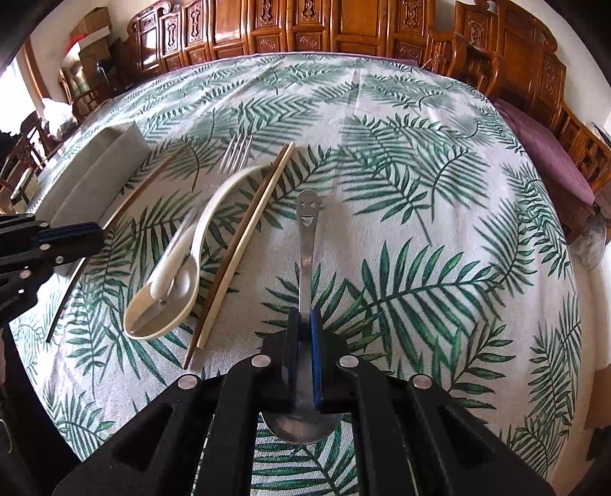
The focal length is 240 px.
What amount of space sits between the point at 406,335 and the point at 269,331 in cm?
8.1

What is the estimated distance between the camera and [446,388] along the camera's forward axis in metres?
0.106

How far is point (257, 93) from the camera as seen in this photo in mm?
296

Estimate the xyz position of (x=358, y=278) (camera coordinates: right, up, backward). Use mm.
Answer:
(34, -13, -145)

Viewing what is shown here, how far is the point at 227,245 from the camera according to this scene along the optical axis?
0.162 m

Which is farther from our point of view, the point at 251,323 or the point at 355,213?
the point at 355,213

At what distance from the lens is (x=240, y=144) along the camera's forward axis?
0.731ft

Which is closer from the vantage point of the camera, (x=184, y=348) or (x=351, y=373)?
(x=351, y=373)

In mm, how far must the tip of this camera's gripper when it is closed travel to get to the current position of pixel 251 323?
33

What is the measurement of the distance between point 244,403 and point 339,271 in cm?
10.4

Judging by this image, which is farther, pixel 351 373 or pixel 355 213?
pixel 355 213

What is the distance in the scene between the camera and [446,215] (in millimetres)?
165

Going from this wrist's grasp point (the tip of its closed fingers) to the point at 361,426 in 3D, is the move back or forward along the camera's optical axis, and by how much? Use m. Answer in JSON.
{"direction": "back", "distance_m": 0.078}

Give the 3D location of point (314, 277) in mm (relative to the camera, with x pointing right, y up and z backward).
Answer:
(7, -13, -147)

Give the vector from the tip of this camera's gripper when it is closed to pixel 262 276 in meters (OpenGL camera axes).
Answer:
(-0.028, 0.024, -0.020)

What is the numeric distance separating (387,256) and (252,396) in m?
0.123

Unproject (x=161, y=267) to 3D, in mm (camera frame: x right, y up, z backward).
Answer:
(-97, -6, -139)

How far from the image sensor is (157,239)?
0.170 metres

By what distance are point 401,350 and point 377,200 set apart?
113mm

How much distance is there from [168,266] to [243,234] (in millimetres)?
57

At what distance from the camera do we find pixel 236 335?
132 millimetres

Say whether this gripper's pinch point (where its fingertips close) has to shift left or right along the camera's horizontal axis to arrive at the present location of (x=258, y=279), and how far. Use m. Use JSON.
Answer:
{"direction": "left", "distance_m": 0.030}

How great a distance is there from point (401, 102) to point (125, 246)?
0.385 m

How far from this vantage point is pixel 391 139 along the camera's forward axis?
0.216 meters

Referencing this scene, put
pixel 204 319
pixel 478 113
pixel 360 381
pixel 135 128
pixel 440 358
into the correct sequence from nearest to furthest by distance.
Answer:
pixel 360 381, pixel 440 358, pixel 204 319, pixel 135 128, pixel 478 113

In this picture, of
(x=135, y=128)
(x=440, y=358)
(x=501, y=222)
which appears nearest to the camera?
(x=440, y=358)

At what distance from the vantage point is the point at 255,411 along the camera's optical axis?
0.060 m
